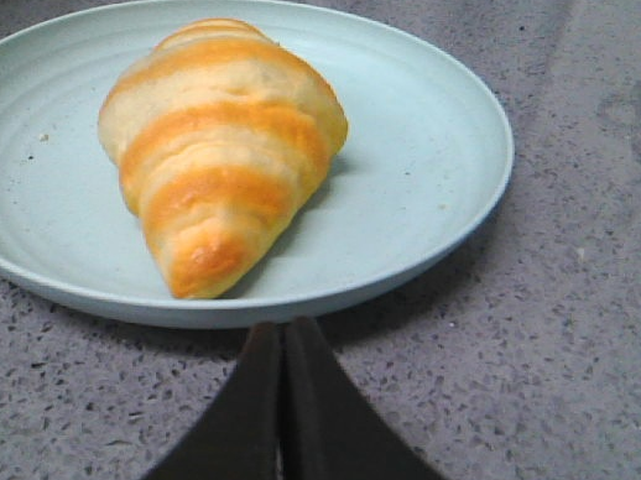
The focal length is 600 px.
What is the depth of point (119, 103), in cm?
19.6
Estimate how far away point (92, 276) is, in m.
0.182
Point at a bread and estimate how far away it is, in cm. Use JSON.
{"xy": [219, 146], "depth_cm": 17.6}
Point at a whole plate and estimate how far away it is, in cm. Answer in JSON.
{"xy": [423, 141], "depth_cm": 24.3}
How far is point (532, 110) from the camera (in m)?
0.277
